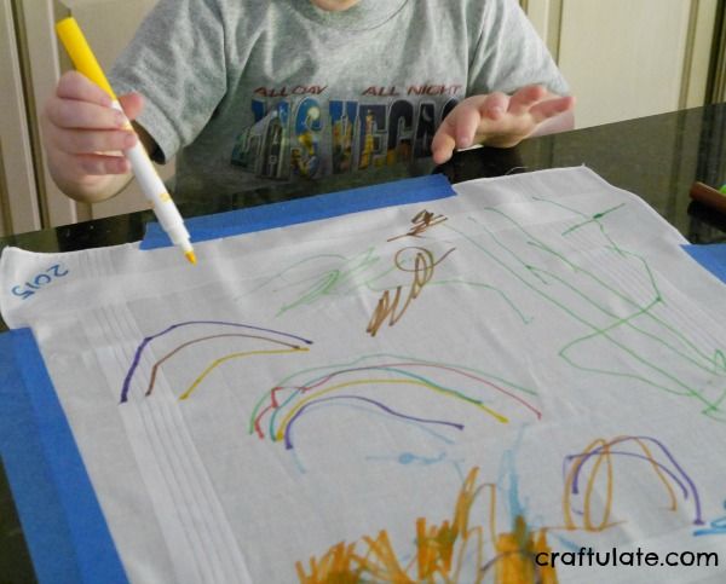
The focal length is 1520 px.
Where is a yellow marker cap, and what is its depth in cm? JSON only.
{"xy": [81, 53], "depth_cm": 81.0}
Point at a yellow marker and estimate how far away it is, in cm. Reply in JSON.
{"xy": [136, 151], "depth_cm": 81.9}
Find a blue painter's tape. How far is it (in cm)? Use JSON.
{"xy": [307, 210], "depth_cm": 91.4}
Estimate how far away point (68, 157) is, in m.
0.883
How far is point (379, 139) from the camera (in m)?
1.090
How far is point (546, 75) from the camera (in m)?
1.134
